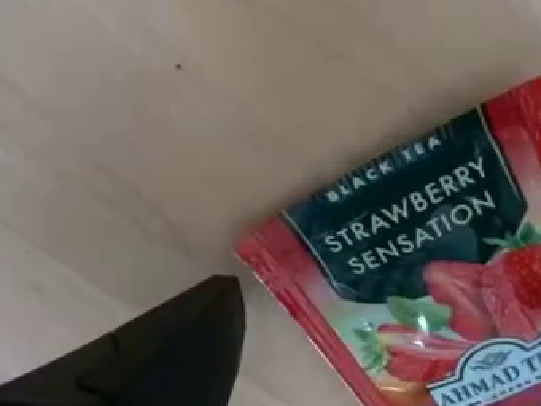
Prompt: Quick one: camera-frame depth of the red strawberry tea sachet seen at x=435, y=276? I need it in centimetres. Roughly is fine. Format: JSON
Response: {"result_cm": 11}

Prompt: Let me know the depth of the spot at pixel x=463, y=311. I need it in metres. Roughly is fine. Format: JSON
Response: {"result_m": 0.11}

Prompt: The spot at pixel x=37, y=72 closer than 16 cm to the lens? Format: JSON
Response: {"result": true}

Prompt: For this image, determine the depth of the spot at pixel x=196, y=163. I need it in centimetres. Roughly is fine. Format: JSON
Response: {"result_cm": 10}

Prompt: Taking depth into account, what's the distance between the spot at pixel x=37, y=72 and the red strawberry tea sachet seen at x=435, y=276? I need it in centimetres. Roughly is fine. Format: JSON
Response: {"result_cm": 8}

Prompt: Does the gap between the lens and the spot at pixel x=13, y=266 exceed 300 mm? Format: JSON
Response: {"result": false}

